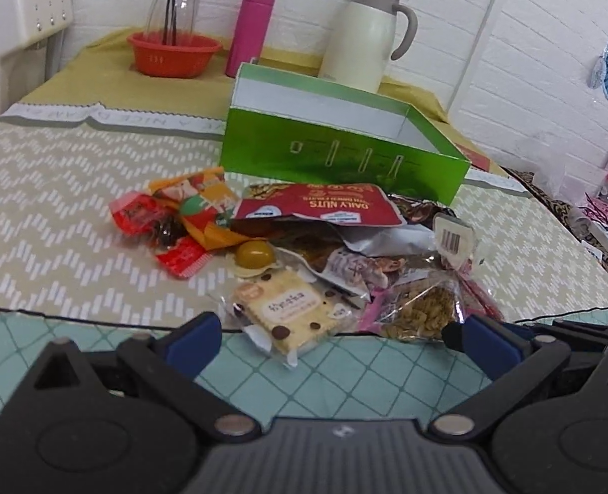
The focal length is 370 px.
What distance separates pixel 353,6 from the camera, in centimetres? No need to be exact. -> 61 centimetres
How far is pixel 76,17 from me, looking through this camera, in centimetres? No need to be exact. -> 57 centimetres
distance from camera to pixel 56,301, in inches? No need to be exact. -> 8 inches
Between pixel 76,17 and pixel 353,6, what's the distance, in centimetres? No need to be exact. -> 59 centimetres
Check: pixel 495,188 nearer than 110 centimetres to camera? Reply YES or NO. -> YES
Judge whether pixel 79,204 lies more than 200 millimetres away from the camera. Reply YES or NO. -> YES
